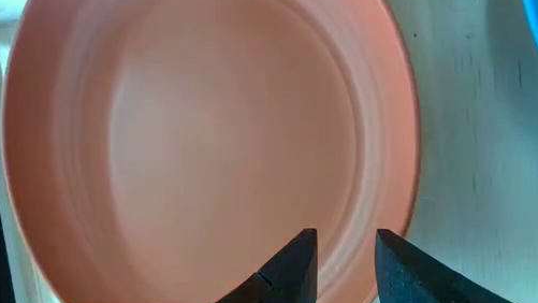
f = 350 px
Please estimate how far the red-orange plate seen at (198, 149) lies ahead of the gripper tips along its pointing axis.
Still 2.7 inches.
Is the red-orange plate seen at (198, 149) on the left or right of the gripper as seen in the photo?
I'm going with left.
